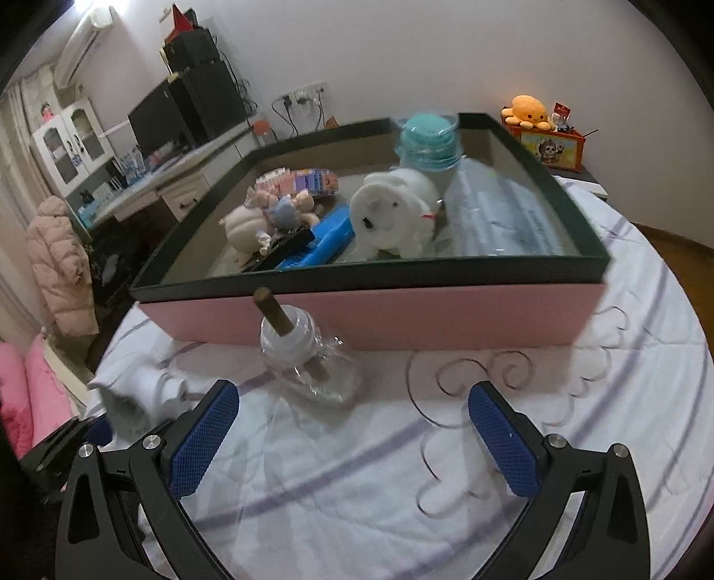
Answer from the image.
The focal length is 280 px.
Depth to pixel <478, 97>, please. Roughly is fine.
0.80 m
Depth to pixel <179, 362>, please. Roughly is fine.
0.17 m
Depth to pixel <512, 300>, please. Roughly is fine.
0.10 m
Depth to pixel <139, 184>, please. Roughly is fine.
1.12 m
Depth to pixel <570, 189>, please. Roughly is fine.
0.18 m
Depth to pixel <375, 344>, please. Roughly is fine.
0.14 m
